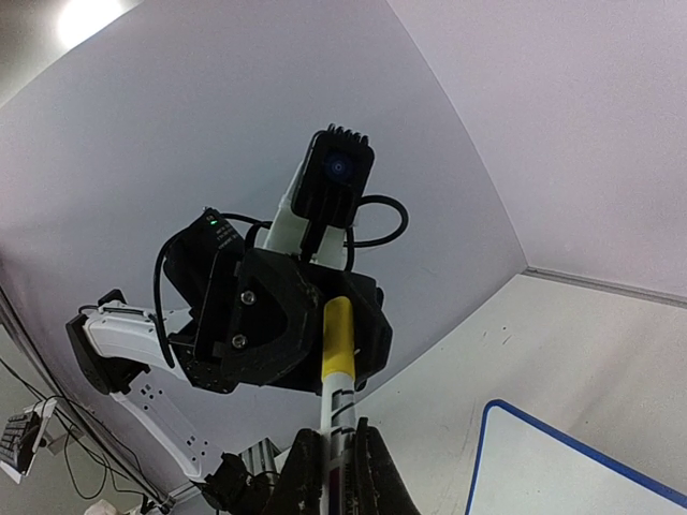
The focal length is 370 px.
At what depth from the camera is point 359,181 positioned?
20.6 cm

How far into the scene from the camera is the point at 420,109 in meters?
0.750

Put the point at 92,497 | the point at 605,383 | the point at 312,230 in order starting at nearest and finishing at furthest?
the point at 312,230 < the point at 605,383 < the point at 92,497

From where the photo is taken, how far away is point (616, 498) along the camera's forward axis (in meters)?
0.158

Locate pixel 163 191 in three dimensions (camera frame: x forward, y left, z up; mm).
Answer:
(635, 324, 124)

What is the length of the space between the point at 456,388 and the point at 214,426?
49.7 centimetres

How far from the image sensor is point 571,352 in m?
0.514

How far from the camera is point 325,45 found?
26.88 inches

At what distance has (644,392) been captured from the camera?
0.354 m

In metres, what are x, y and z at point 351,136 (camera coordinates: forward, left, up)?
(0.197, -0.008, 0.067)

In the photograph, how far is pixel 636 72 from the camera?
1.114 feet

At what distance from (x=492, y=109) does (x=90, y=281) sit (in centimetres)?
86.6

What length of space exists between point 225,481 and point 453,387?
42.6cm

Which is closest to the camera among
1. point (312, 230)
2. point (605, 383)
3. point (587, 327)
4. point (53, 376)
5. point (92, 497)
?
point (312, 230)

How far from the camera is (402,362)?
2.607ft

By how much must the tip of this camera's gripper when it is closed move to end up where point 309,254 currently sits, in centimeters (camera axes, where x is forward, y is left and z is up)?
(12.8, 1.8, 5.3)

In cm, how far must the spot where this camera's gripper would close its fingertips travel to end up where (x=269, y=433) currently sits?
73.1

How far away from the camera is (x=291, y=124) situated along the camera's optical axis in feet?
2.243

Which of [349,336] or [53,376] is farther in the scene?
[53,376]

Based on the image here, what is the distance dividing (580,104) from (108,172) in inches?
32.88

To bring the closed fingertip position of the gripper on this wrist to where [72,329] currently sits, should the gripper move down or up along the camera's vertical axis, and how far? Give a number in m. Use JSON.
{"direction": "down", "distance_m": 0.040}

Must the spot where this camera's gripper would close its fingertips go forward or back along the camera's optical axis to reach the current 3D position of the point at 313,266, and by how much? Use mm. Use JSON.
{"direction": "forward", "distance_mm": 102}

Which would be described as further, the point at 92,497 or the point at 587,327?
the point at 92,497

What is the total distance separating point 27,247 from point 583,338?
105.4 centimetres

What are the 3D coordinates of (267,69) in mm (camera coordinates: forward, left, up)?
(659, 136, 373)

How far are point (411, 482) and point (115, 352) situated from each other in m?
0.450

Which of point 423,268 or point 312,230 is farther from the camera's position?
point 423,268
